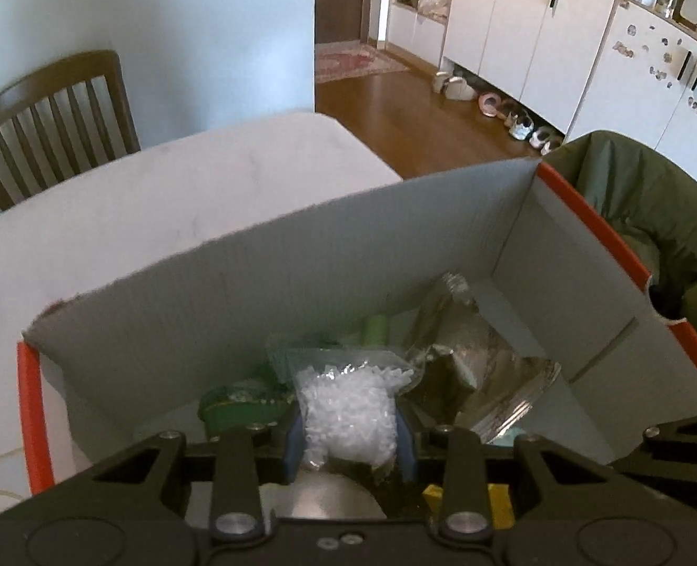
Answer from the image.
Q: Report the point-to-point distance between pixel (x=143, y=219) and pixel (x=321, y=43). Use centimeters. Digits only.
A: 261.8
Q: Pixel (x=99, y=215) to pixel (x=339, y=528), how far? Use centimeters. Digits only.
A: 39.9
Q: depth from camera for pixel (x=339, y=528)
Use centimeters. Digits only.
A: 5.7
